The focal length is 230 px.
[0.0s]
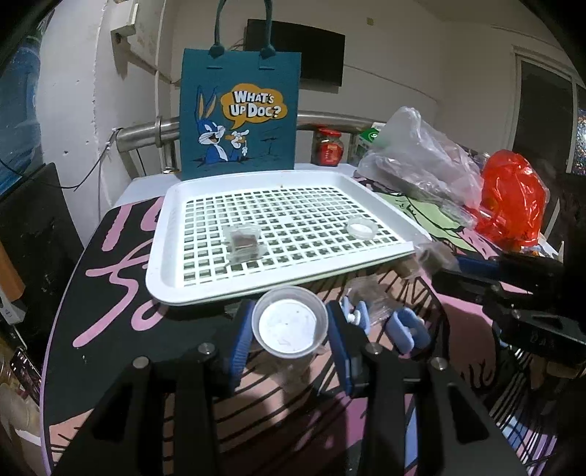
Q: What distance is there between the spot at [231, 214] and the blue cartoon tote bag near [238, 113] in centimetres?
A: 26.1
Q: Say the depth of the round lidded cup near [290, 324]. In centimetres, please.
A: 11.8
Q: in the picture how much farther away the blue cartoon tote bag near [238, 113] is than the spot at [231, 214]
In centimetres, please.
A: 10.7
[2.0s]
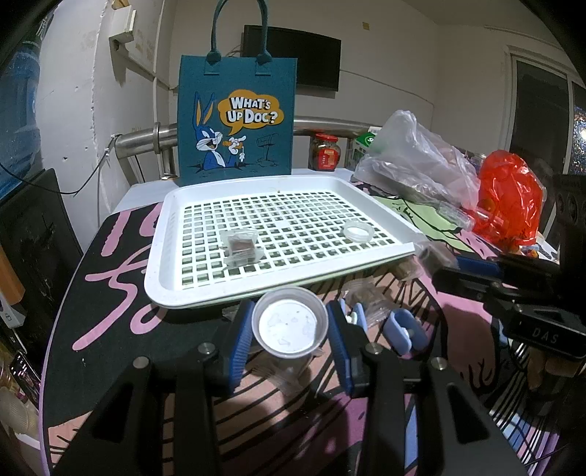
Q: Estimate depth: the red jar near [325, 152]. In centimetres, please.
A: 56.0
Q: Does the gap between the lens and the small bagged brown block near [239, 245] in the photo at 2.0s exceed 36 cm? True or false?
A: False
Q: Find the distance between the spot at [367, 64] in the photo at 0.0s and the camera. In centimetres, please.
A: 135.0
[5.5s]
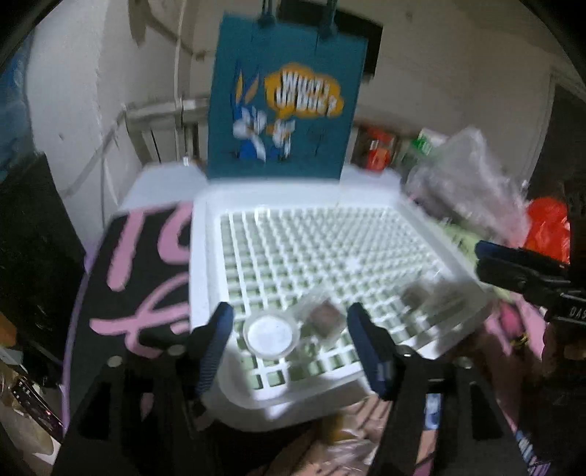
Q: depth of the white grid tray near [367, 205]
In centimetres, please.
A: 33.7
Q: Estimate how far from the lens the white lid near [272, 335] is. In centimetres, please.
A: 16.3
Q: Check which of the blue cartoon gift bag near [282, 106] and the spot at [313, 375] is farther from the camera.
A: blue cartoon gift bag near [282, 106]
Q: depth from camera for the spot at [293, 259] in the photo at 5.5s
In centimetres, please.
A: 22.8
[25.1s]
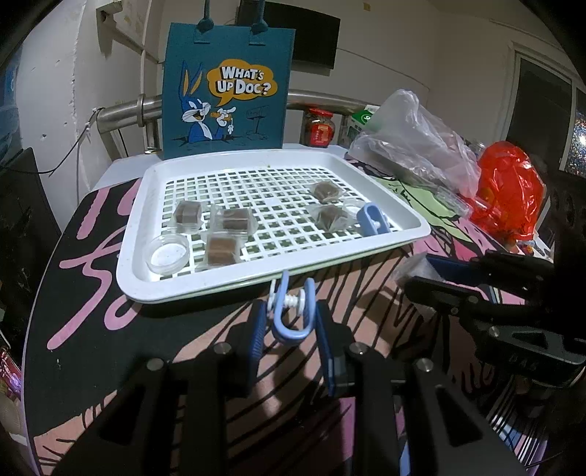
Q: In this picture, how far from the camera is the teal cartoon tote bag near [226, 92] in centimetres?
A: 35.4
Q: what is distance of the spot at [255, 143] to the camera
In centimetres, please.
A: 44.0
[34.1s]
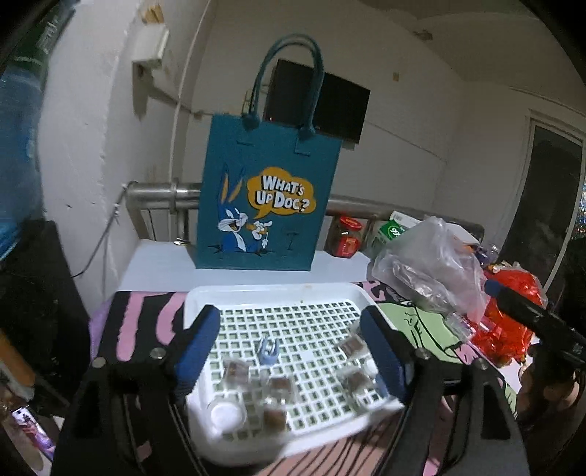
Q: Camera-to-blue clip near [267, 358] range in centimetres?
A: 25.6
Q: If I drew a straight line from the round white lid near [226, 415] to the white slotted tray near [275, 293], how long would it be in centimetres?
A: 21.4
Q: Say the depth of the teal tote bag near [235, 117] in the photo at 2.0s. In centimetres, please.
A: 41.2
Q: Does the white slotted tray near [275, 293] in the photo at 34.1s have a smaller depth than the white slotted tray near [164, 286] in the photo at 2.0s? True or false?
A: False
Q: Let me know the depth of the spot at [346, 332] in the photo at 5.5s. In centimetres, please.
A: 17.2
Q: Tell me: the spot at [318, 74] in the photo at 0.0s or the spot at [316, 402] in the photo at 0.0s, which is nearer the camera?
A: spot at [316, 402] in the photo at 0.0s
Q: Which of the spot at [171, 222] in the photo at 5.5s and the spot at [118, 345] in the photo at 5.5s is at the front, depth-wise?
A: spot at [118, 345] in the photo at 5.5s
